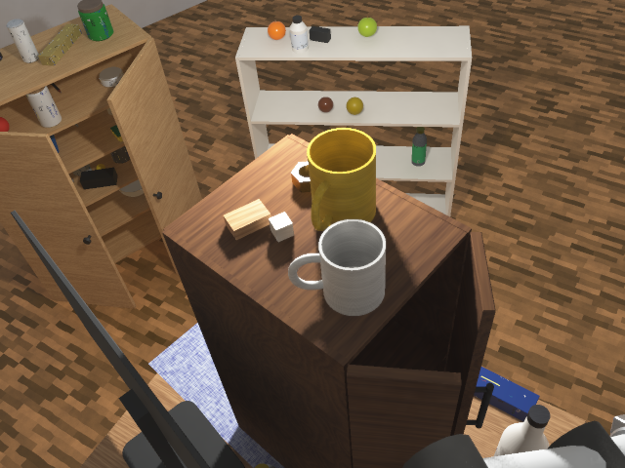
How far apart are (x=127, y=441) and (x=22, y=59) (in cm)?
141.1

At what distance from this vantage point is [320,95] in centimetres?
231.8

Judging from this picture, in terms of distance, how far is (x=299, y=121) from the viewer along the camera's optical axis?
2.222 meters

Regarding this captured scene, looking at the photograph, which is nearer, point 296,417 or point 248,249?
point 248,249

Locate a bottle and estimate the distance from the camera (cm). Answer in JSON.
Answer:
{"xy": [525, 433], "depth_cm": 92.7}

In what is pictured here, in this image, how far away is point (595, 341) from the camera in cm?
215.1

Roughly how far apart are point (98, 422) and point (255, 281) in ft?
5.352

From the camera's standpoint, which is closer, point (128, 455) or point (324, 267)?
point (324, 267)

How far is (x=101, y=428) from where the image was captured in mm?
2077

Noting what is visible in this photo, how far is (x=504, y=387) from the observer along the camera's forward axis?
3.957 feet

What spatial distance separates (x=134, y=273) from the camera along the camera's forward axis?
2520 mm

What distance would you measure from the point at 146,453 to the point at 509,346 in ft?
4.609

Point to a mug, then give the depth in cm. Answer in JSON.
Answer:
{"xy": [348, 253], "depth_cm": 70.5}

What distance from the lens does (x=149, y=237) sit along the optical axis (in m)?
2.631

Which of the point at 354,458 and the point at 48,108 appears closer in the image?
the point at 354,458

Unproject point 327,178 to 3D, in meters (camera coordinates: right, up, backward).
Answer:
(0.017, 0.063, -0.702)

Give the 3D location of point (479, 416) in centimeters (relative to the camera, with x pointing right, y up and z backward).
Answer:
(25.4, -28.0, -93.2)

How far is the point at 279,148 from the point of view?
88.3 cm

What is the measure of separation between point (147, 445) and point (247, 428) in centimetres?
20.7

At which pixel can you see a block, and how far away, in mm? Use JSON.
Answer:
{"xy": [247, 219], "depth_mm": 769}
